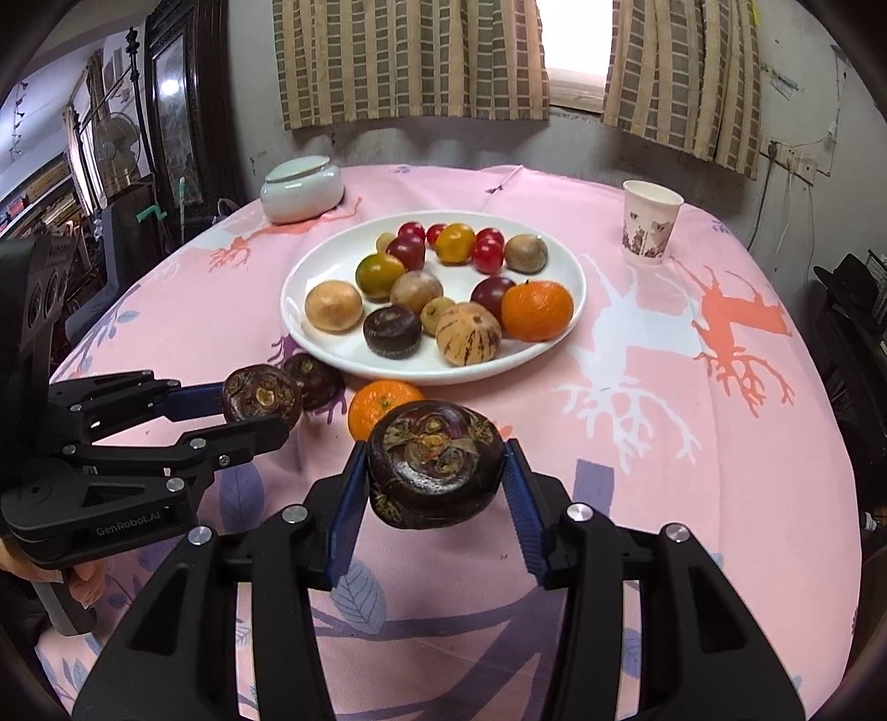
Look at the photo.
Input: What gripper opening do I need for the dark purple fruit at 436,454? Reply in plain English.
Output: The dark purple fruit at 436,454 measures 4.3cm across.
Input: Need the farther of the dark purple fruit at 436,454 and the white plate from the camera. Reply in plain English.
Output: Of the two, the dark purple fruit at 436,454 and the white plate, the farther is the white plate.
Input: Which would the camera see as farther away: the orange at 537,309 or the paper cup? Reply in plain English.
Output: Of the orange at 537,309 and the paper cup, the one sitting further away is the paper cup.
